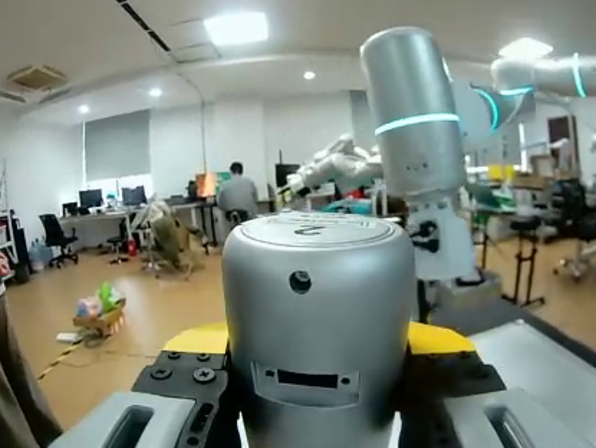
> What depth would a depth sensor at the camera report for the point at [145, 256]?
about 4.22 meters
> Check if the point at [214, 17] is closer to camera than the point at [368, 392]. Write 1 for yes and 0 for no.
0
> What is the distance between the camera and the point at [193, 40]?
about 2.73 meters
> Estimate depth: the point at [134, 376].
about 1.51 meters
> Which has the larger distance to the camera, the point at [303, 114] or the point at [549, 266]?
the point at [303, 114]
> How far is it from the point at [303, 114] over to the point at [193, 40]?
about 2.29 meters
> Estimate how far the point at [549, 266] lies from the point at [134, 376] in the physical scene.
about 3.67 meters
